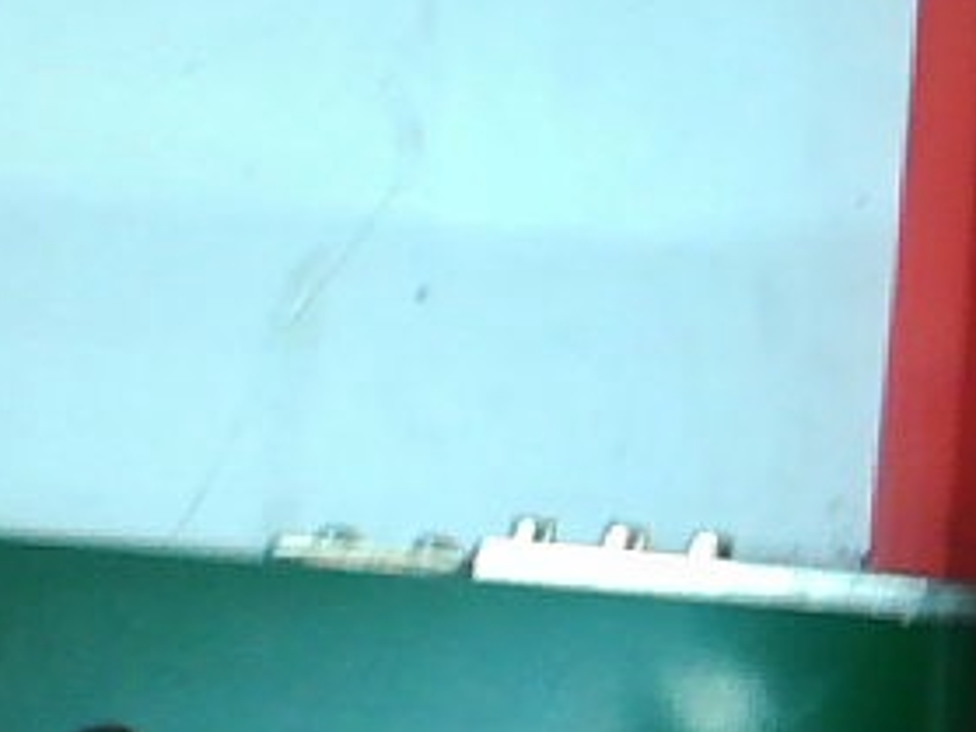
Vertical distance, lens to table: 32.7 cm.
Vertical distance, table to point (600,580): 7.0 cm.
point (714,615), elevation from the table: 7.0 cm.
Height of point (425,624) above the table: 6.9 cm.
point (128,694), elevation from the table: 6.9 cm.
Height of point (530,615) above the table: 7.0 cm.
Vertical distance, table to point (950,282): 3.3 cm.
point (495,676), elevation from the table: 6.9 cm.
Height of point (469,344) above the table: 0.0 cm.
